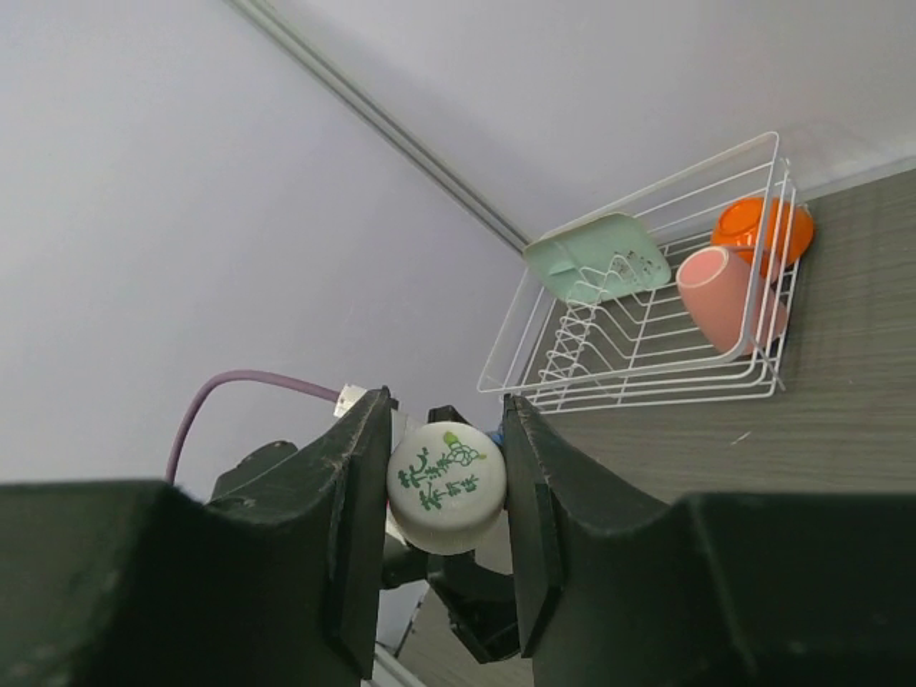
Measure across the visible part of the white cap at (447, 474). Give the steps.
Actual size ≈ 3.1 cm
Endpoints: (447, 422), (447, 554)
Apparent size = 554 − 422 = 132 px
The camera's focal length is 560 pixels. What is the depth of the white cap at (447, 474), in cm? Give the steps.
Distance from the camera = focal length × actual size / apparent size = 560 × 3.1 / 132 = 13.2 cm
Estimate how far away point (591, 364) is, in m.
0.812
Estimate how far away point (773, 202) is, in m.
0.630
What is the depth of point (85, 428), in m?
0.685
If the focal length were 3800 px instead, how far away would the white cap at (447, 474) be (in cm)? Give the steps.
Distance from the camera = focal length × actual size / apparent size = 3800 × 3.1 / 132 = 89.2 cm
